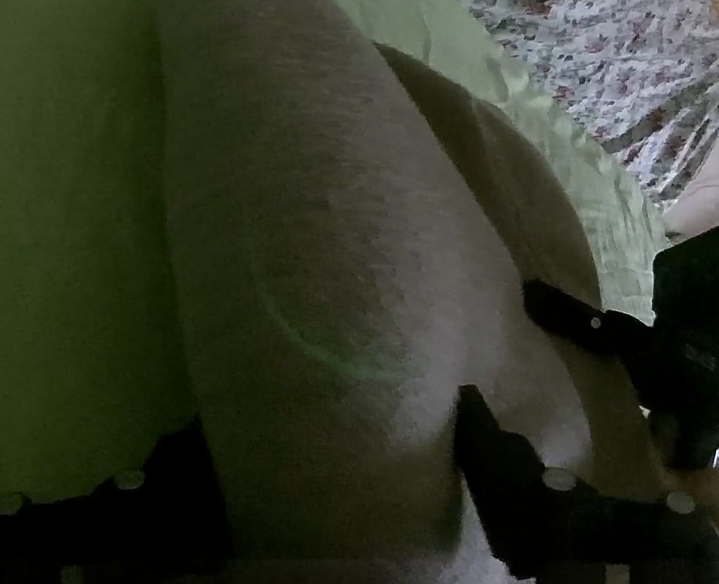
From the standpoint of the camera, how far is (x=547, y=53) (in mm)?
502

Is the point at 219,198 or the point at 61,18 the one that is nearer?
the point at 219,198

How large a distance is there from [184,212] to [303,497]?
71mm

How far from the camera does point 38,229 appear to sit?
102mm

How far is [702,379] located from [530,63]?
51.6 centimetres

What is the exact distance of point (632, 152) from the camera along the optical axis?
28.04 inches

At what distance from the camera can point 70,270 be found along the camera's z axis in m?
0.10

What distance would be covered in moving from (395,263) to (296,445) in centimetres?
4.5

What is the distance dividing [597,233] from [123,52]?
510 mm

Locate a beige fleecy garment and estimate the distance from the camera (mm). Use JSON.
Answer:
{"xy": [294, 158], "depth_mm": 97}

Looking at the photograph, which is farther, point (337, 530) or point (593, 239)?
point (593, 239)

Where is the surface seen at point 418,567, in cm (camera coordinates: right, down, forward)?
(1.3, 5.7, 7.7)

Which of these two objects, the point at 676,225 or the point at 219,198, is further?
the point at 676,225

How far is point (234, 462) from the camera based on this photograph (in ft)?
0.27

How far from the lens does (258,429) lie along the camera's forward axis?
83 mm

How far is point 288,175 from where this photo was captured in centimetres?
9.6

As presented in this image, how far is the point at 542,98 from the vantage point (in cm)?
52.8

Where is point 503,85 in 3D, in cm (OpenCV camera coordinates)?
(16.0, -22.5, 42.7)
